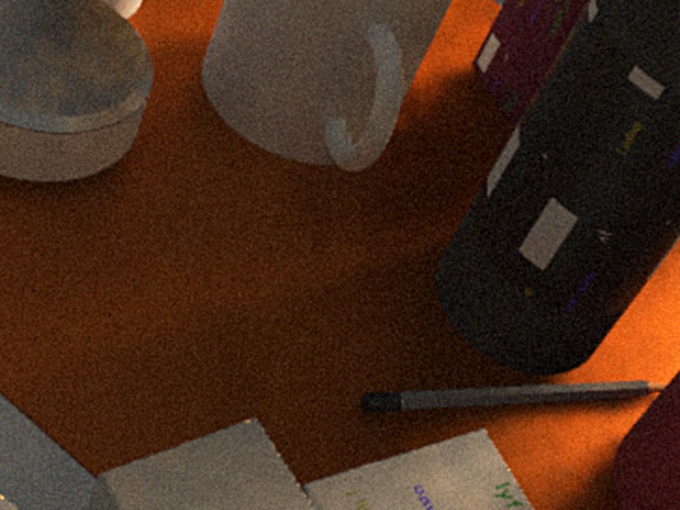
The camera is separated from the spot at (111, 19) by 54.8 cm.
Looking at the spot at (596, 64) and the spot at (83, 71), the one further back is the spot at (83, 71).
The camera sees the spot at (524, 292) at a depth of 51.6 cm.
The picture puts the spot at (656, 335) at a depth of 58.5 cm.
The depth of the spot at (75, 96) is 51.5 cm.
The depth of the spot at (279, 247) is 54.7 cm.
